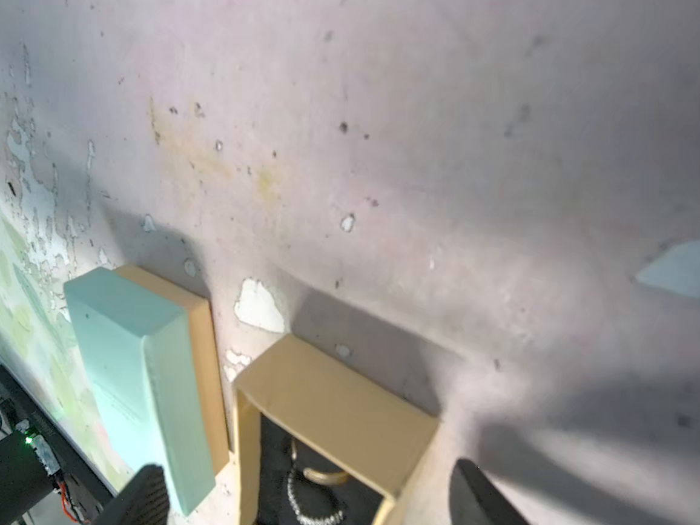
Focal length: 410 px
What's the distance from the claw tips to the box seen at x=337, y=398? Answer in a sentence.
I estimate 0.8 inches.
